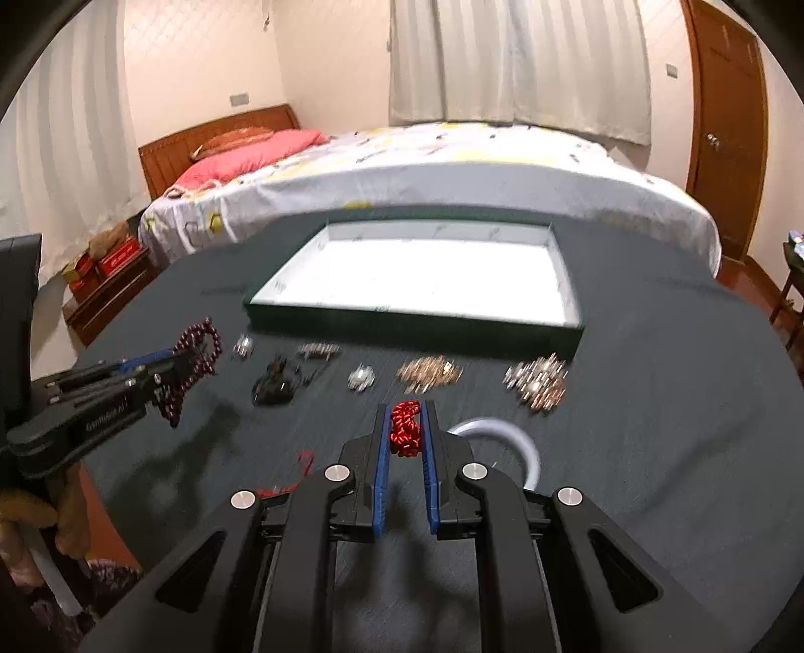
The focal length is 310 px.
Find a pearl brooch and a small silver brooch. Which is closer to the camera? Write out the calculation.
Pearl brooch: pixel (538, 382), depth ~ 20.4 cm
Small silver brooch: pixel (362, 378), depth ~ 23.7 cm
Comparison: 20.4 < 23.7
Closer: pearl brooch
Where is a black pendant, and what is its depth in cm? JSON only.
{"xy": [274, 387], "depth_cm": 23.0}
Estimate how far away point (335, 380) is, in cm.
24.5
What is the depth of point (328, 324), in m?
0.277
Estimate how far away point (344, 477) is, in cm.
7.4
